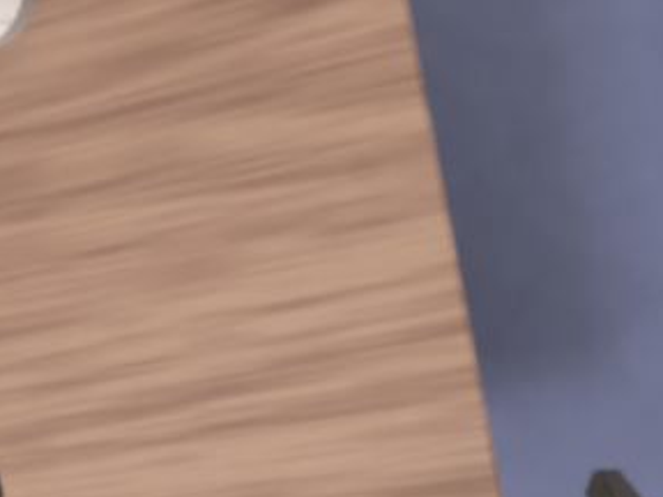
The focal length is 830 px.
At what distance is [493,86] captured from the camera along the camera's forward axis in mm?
968

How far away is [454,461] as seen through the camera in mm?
337

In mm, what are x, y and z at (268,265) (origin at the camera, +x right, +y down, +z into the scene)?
(-25, 7, 322)

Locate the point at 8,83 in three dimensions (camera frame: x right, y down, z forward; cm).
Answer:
(-12.5, -6.4, 31.1)

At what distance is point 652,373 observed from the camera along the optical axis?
3.404 ft

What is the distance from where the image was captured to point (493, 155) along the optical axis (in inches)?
38.82

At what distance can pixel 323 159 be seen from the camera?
0.311 metres

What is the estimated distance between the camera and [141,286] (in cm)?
32.8

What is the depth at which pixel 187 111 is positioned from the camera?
310mm

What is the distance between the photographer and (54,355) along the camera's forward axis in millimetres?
337

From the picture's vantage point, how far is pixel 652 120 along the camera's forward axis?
38.11 inches
